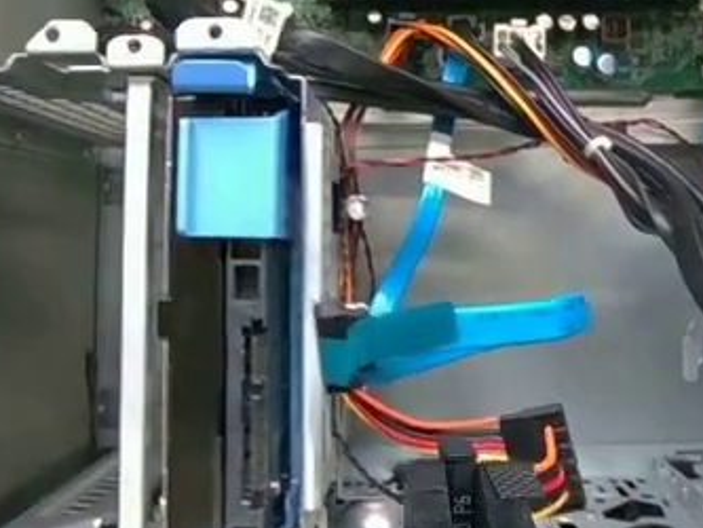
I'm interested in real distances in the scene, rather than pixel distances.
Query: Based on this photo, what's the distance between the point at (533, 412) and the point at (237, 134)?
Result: roughly 9.1 centimetres
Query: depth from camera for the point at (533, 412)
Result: It's about 19.2 centimetres away.
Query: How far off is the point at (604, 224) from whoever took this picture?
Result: It's 33.5 centimetres away.
